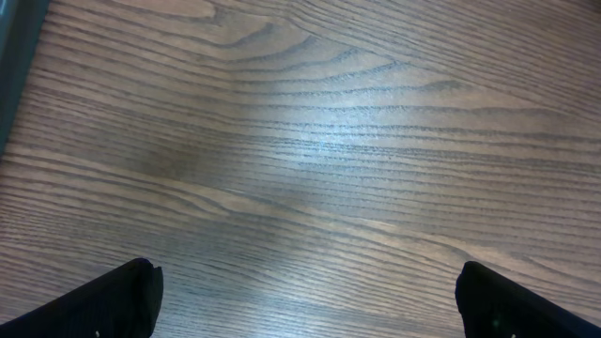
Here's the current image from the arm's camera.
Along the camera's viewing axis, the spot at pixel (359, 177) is 229mm out.
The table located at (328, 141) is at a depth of 223mm.
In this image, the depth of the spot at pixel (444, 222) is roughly 241mm.
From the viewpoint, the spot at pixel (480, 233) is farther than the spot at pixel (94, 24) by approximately 48mm.
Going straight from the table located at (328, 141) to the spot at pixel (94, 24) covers 174mm.
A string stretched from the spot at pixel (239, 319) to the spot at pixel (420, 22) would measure 259mm.
